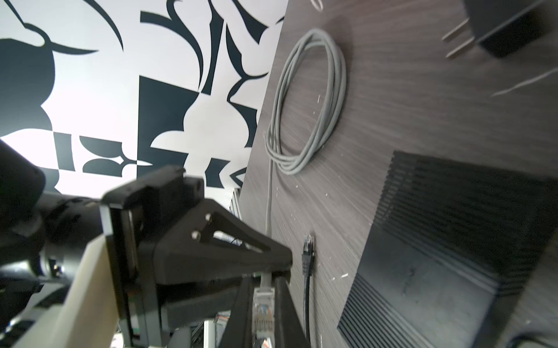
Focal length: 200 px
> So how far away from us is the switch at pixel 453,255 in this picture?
97 millimeters
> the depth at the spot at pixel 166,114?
514 millimeters
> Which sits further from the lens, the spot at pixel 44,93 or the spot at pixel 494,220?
The spot at pixel 44,93
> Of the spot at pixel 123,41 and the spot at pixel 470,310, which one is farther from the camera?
The spot at pixel 123,41
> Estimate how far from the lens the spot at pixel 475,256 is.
90 millimeters
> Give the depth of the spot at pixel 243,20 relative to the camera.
469 millimeters
